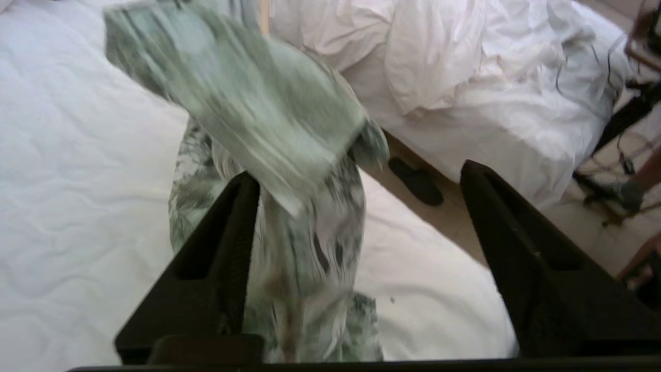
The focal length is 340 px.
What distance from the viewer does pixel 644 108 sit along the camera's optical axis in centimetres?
104.3

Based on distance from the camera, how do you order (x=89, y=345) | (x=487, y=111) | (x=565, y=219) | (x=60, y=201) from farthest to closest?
(x=565, y=219) > (x=487, y=111) > (x=60, y=201) > (x=89, y=345)

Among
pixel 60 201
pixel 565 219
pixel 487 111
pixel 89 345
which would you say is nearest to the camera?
pixel 89 345

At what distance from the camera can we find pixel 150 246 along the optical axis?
0.458 metres

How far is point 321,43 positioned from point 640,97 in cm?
101.2

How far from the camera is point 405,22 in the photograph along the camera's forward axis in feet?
2.950

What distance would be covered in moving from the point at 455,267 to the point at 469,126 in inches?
21.12

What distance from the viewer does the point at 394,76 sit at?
974 millimetres

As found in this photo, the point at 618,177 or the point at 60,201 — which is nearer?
the point at 60,201

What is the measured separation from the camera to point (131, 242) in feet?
1.523

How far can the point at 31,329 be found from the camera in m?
0.402

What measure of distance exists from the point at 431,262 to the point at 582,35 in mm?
1087

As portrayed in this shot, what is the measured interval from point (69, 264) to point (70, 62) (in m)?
0.437

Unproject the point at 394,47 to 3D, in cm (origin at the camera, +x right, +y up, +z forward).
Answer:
(17.6, 39.5, 93.1)

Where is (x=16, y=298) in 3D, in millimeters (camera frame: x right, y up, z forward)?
(-391, -136, 416)

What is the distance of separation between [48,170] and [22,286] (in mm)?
186

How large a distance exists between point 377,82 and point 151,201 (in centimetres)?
74.0

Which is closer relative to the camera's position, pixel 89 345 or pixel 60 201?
pixel 89 345

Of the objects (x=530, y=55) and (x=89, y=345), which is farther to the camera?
(x=530, y=55)

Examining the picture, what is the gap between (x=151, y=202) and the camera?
502 millimetres

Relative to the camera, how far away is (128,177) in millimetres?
531

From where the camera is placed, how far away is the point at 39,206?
484 millimetres

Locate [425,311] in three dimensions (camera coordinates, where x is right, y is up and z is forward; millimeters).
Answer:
(137, -178, 488)
